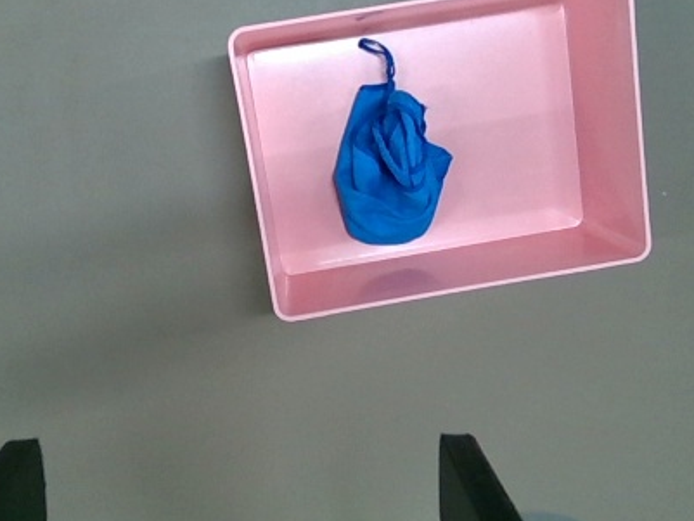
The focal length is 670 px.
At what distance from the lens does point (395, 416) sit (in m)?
0.709

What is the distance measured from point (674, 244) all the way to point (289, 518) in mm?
482

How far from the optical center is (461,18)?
0.607 meters

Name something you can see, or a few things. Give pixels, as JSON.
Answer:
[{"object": "bin", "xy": [267, 186]}]

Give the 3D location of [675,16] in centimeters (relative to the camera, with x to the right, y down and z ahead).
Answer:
(30.6, -22.8, 63.3)

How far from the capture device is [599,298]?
70.0 cm

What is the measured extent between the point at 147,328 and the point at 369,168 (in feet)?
0.876

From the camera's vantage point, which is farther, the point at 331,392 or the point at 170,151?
the point at 331,392

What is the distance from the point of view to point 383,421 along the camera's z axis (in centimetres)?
70.9

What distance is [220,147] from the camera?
61.5 cm

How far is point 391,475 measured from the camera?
727 millimetres

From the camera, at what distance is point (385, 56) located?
61.2cm

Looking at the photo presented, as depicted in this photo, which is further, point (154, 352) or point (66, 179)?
point (154, 352)

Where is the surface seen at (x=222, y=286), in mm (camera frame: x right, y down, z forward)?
(-122, 25, 651)

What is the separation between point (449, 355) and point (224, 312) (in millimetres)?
231

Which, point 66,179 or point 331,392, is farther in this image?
point 331,392

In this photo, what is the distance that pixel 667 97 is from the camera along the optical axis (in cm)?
65.3

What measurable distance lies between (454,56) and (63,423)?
1.732 ft
